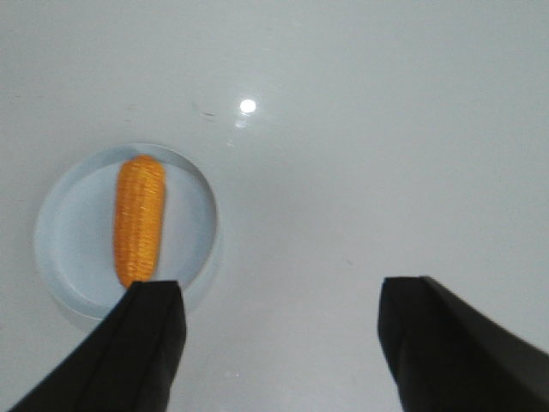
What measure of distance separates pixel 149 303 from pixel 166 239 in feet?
1.168

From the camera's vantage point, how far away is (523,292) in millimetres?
432

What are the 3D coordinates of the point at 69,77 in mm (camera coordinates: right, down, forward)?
(-238, -139, 500)

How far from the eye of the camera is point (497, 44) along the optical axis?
0.518 m

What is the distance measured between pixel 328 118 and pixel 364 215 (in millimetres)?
121

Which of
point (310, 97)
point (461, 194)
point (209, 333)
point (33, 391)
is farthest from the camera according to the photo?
point (310, 97)

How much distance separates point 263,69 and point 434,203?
0.249 meters

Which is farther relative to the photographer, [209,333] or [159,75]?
[159,75]

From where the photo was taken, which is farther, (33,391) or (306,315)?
(306,315)

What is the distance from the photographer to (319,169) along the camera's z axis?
0.469 meters

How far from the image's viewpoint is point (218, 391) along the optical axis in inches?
15.85

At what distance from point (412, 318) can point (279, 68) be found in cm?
45.0

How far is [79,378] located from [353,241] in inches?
15.32

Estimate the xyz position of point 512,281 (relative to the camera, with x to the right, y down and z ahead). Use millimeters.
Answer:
(246, 88, 435)

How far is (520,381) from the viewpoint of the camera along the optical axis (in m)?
0.069

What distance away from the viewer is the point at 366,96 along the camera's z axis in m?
0.496

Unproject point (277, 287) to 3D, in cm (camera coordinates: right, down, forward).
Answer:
(0.6, 9.4, 43.1)

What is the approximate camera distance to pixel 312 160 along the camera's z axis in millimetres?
472

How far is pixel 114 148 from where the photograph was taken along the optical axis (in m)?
0.470

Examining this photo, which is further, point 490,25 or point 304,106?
point 490,25

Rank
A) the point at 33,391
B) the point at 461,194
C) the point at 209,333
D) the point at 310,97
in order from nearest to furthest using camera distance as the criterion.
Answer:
the point at 33,391 → the point at 209,333 → the point at 461,194 → the point at 310,97

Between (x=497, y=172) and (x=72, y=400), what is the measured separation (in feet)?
1.614

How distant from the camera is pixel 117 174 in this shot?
0.429 m
